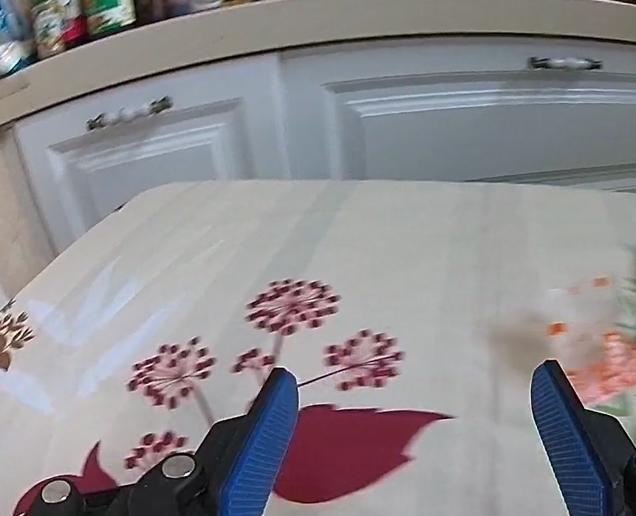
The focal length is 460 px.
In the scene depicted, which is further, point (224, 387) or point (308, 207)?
point (308, 207)

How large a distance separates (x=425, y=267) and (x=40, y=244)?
1.958ft

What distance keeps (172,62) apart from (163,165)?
13.5cm

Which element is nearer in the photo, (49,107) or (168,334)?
(168,334)

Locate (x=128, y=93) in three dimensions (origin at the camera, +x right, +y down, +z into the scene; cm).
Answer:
(-24.5, -20.1, 50.8)

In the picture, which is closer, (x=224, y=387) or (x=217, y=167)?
(x=224, y=387)

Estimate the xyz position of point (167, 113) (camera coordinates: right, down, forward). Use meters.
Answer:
(-0.196, -0.179, 0.532)

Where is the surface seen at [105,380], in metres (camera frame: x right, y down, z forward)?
(-0.130, 0.071, 0.244)

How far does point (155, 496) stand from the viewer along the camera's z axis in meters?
0.071

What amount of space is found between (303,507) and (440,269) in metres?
0.179

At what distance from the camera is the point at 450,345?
8.98 inches

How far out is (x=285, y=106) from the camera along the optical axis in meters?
0.554

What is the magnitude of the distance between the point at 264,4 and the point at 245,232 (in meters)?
0.288

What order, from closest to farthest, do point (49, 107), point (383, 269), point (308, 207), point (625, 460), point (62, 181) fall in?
1. point (625, 460)
2. point (383, 269)
3. point (308, 207)
4. point (49, 107)
5. point (62, 181)

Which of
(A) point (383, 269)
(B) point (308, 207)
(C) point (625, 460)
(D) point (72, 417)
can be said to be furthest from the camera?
(B) point (308, 207)

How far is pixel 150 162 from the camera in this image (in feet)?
1.847

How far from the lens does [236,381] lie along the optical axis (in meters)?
0.232

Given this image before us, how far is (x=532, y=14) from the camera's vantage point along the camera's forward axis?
485mm

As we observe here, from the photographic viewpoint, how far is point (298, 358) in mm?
239

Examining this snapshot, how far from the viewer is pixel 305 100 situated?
21.82 inches

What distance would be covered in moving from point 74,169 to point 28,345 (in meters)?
0.352

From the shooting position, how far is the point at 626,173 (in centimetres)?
63.9

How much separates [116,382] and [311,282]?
0.141 metres
